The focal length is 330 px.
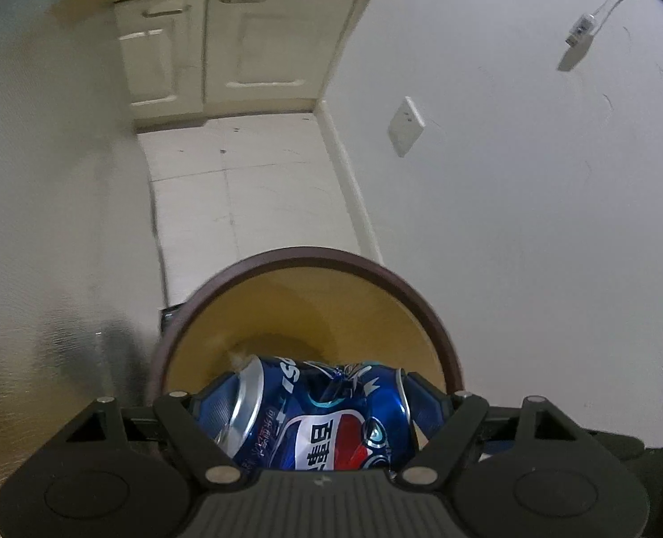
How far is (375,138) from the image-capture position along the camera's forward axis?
72.3 centimetres

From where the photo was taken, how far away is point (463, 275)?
0.542 metres

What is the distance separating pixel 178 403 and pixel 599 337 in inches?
17.16

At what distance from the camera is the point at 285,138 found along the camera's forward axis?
3.064ft

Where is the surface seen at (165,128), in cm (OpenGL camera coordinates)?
(-47.7, 42.3, -83.1)

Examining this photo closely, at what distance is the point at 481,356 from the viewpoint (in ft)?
1.700

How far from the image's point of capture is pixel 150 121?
2.542 feet

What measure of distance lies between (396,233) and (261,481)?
69.1 cm

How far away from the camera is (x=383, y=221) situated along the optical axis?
0.760 meters

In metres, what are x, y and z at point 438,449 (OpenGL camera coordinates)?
(0.025, -0.041, -0.067)

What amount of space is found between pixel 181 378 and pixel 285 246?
0.612 meters

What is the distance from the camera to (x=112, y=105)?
45.5cm

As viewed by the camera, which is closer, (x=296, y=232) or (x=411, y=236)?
(x=411, y=236)

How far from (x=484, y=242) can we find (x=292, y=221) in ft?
1.633

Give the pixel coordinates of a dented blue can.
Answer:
(322, 417)

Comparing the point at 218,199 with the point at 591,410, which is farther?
the point at 218,199

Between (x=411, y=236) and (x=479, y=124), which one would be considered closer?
(x=479, y=124)

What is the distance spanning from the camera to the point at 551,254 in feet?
1.206
